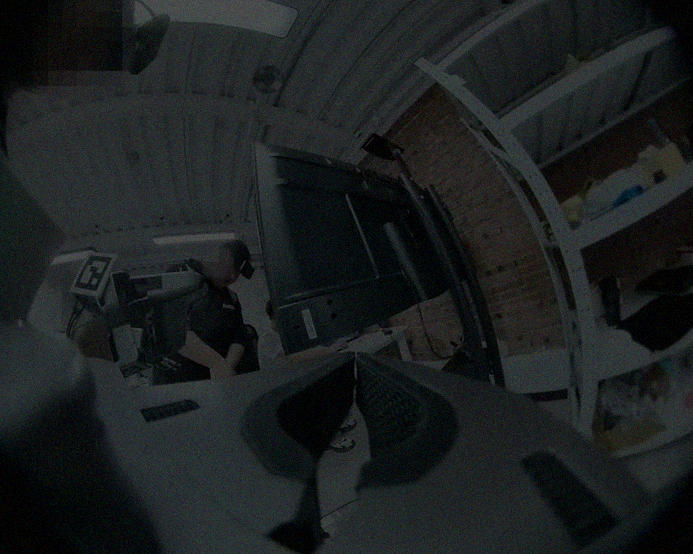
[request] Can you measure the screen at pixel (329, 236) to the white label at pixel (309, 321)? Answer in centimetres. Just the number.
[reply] 23.7
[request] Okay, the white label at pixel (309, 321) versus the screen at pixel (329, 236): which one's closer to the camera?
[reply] white label
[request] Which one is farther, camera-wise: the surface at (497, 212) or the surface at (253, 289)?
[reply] surface at (253, 289)
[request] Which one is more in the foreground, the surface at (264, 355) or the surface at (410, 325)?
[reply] surface at (264, 355)
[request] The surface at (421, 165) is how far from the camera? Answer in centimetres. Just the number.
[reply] 119.2
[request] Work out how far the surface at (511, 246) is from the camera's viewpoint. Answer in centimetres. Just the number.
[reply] 81.2
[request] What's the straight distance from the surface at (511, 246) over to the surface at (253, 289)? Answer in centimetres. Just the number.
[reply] 461.5
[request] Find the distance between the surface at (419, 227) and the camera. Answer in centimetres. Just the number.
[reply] 67.1
